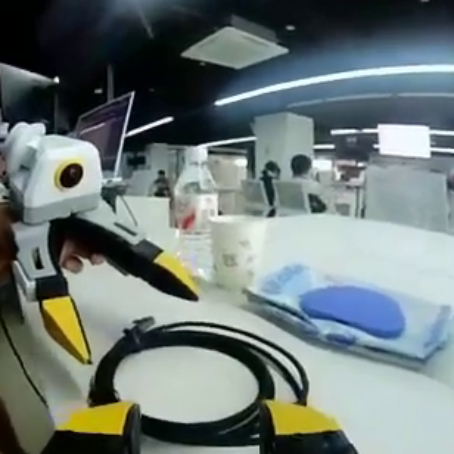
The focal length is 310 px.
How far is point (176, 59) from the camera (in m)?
3.64
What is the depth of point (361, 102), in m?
4.27
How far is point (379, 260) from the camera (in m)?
0.51
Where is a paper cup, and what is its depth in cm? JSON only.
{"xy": [239, 238], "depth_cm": 35.8}
